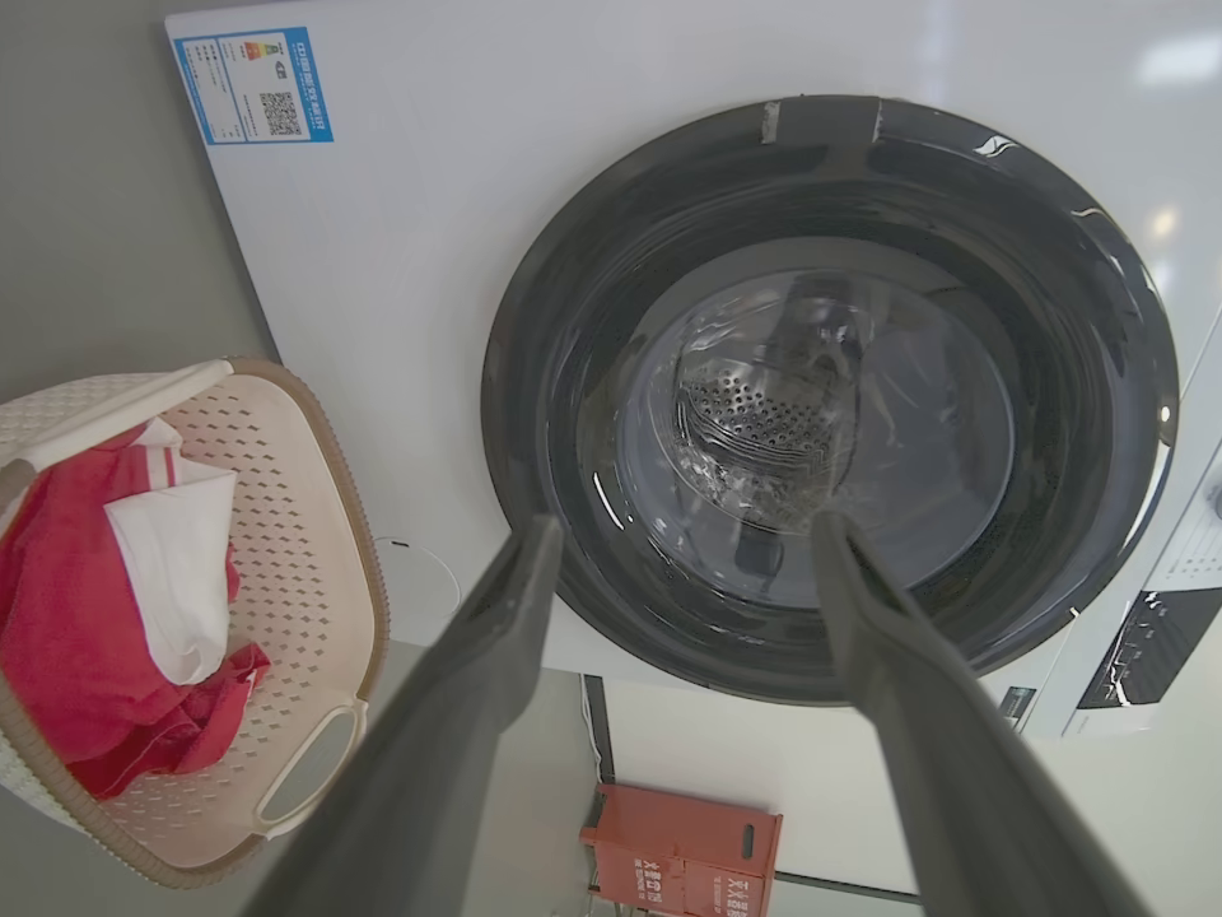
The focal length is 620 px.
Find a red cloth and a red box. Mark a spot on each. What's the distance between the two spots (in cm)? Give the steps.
Red cloth: pixel (126, 724), depth ≈ 36.9 cm
Red box: pixel (686, 848), depth ≈ 139.5 cm
Offset in the image plane ≈ 83.6 cm
Depth offset = 139.5 − 36.9 = 102.6 cm
Total distance = √(offset in the image plane² + depth offset²) = √(83.6² + 102.6²) = 132.3 cm
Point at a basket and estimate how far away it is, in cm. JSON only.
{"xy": [182, 825], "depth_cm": 38.4}
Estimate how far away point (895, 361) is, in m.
0.438
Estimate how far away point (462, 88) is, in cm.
37.9
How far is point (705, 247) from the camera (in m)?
0.391
